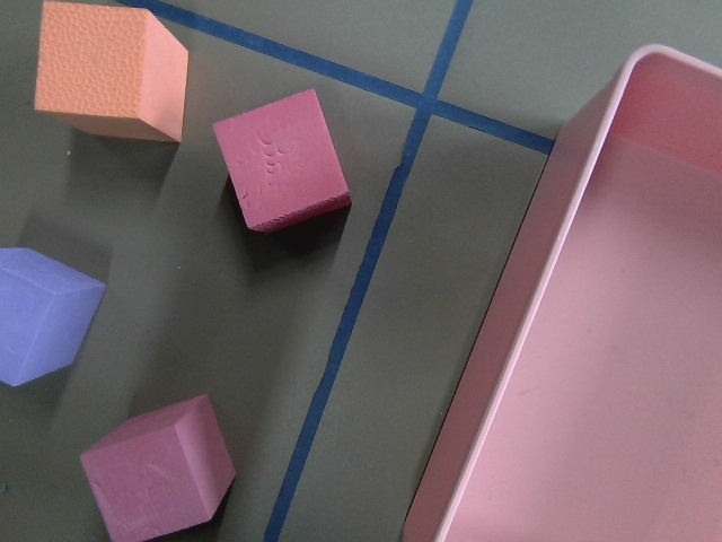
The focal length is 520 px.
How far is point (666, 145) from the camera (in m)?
0.328
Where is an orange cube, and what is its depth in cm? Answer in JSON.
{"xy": [111, 64], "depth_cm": 28.7}
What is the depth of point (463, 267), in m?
0.347
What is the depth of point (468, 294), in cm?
34.7
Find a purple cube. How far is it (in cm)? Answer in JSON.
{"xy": [49, 299], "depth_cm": 29.4}
